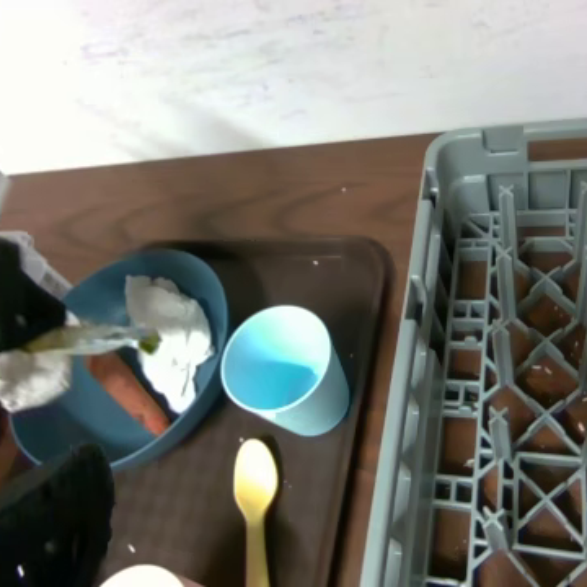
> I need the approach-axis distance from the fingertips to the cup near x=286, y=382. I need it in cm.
26.7 cm
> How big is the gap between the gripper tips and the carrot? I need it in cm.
42.9 cm
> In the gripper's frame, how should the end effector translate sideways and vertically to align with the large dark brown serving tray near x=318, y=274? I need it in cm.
left 4.2 cm and down 11.6 cm
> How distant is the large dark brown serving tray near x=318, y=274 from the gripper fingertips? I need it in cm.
39.4 cm
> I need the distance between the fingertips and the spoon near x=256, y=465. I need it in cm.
31.9 cm
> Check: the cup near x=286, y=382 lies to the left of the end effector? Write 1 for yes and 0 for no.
1
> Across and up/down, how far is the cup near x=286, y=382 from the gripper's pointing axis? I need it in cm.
left 6.0 cm and down 16.0 cm
